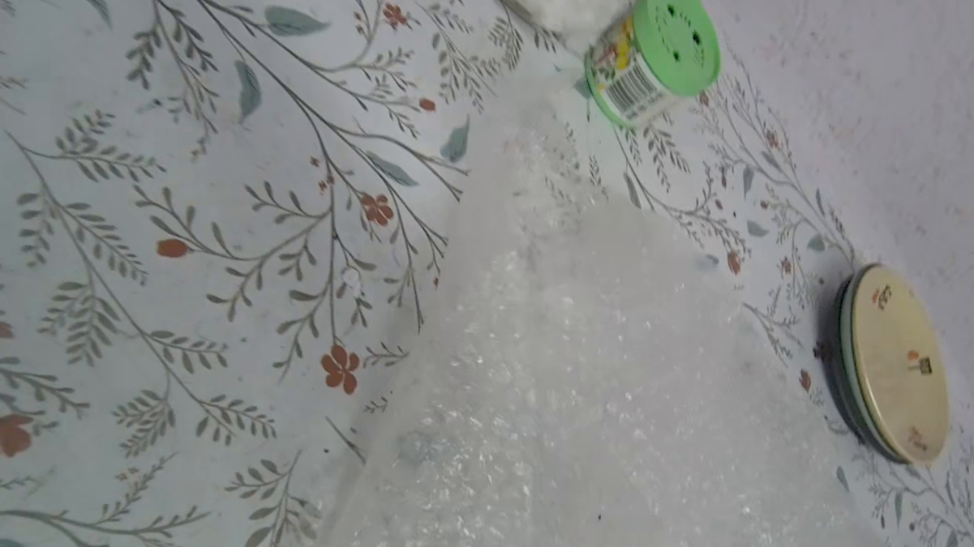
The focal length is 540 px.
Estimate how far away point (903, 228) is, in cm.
50.9
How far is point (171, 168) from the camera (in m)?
0.213
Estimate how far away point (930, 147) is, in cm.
46.1
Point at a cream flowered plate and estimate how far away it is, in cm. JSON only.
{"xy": [900, 366], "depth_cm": 44.2}
